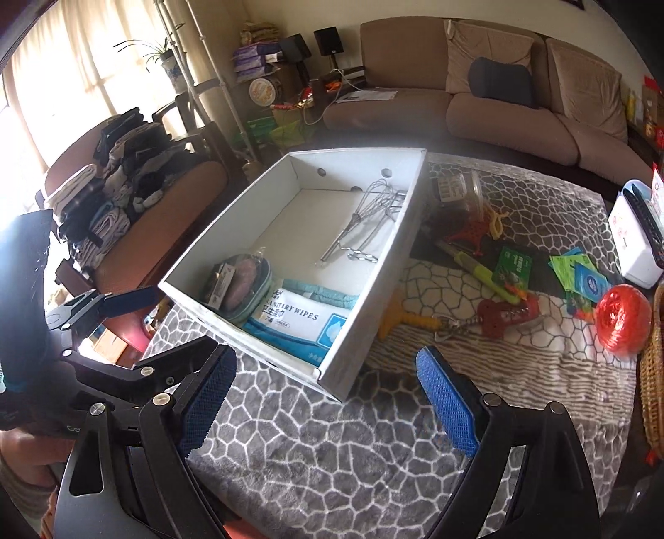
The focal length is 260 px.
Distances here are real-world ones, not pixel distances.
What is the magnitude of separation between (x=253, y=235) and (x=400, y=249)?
0.306 m

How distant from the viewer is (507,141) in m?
0.733

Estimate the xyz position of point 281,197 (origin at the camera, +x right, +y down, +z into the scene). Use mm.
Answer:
(-99, -170, 536)

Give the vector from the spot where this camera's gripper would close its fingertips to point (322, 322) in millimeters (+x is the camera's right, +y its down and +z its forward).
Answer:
(-6, 19, 164)

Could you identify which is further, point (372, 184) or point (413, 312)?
point (372, 184)

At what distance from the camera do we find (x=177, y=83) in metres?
0.876

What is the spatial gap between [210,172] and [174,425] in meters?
1.059

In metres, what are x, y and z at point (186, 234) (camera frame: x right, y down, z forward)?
(-0.532, -0.153, 0.854)

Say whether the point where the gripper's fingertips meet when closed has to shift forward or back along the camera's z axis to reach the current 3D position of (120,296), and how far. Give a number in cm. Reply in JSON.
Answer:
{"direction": "forward", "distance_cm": 2.4}

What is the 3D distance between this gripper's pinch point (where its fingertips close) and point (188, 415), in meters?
0.079

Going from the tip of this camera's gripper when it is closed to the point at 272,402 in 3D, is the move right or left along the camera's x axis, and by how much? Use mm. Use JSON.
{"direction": "left", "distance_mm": 70}

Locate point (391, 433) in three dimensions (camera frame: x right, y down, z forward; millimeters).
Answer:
(71, 174, 233)

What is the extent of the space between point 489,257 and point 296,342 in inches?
12.31

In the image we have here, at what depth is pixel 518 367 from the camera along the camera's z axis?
0.760 feet

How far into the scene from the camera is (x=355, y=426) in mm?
250

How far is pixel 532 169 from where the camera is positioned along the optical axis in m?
0.742

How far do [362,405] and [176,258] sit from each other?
2.812 ft

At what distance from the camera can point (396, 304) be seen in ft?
1.082

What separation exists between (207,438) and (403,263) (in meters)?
0.365

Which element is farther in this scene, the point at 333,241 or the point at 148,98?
the point at 148,98

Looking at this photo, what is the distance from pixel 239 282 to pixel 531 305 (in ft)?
1.392

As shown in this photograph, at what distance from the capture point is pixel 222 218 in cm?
41.9

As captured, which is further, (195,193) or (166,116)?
(166,116)

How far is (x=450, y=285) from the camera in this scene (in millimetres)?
334

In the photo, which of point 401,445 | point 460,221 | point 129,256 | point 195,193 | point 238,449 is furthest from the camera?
point 195,193

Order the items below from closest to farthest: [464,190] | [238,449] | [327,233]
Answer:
[238,449]
[464,190]
[327,233]

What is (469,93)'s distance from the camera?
91.6 centimetres
